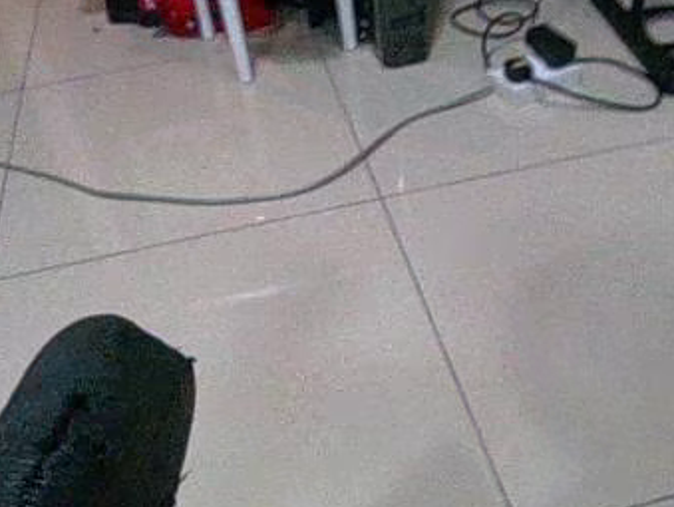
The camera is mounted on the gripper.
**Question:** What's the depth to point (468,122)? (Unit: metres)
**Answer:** 1.238 m

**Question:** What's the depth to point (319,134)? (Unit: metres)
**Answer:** 1.268 m

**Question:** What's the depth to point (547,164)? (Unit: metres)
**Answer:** 1.137 m

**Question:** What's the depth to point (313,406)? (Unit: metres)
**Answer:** 0.888 m

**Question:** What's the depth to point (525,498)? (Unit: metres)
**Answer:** 0.771 m

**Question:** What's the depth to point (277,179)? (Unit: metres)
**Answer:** 1.194 m

